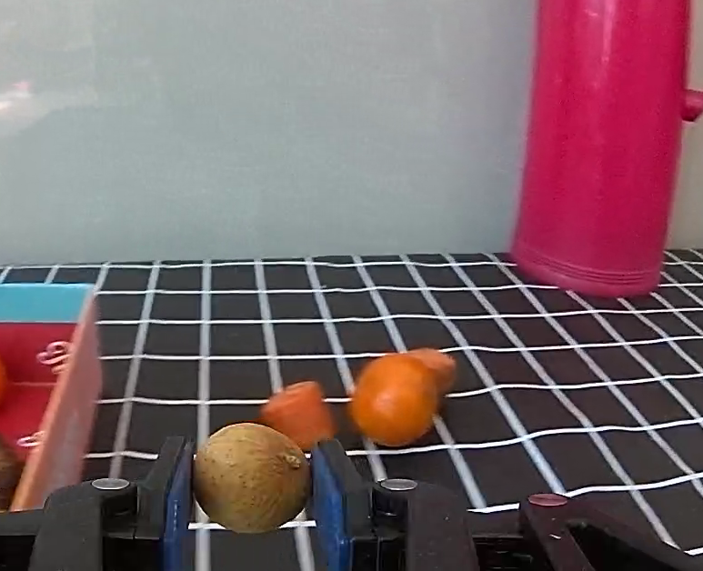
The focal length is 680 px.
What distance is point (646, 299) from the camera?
482 millimetres

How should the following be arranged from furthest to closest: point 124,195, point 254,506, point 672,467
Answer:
point 124,195
point 672,467
point 254,506

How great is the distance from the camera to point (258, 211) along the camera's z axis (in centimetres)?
53.4

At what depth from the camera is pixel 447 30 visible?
0.510m

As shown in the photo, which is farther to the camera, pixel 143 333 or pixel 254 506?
pixel 143 333

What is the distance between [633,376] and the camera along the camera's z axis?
1.229 feet

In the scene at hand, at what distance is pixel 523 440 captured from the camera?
311 mm

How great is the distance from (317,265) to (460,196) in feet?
0.478

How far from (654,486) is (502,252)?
1.082 ft

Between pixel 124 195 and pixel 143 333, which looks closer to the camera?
pixel 143 333

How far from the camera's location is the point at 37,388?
1.019 feet

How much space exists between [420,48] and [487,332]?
0.771 feet

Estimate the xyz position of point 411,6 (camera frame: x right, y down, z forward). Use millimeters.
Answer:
(52, -216, 499)

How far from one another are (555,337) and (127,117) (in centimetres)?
34.5

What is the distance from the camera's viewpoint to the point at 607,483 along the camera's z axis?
0.925 feet

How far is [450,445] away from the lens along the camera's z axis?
1.008 feet

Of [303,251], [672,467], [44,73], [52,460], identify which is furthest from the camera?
[303,251]

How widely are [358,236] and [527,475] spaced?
0.306 metres

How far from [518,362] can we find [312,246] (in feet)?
0.736

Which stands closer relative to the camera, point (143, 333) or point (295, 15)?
point (143, 333)

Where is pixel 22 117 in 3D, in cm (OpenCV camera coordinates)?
(-25.0, -13.1, 46.7)

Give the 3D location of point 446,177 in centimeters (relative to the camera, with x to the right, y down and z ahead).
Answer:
(8.0, -8.8, 55.4)

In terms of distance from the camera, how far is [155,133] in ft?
1.623
